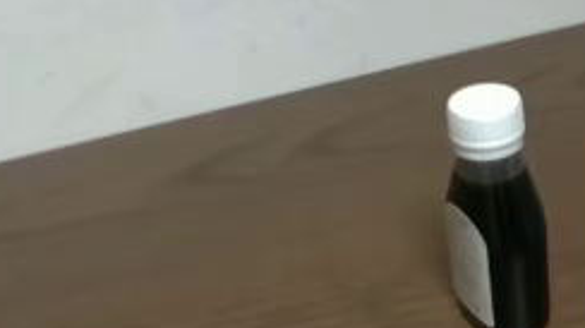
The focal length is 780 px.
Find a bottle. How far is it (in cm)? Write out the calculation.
Pixel: (492, 211)
Edge pixels: (446, 215), (542, 211)
Size in pixels = √((542 - 446)² + (215 - 211)²) = 96 px
True size ≈ 3.9 cm
Distance = focal length · true size / size in pixels = 780 · 3.9 / 96 = 31.7 cm
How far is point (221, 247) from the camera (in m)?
0.452
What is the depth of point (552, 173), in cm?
45.9
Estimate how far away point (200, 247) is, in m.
0.456
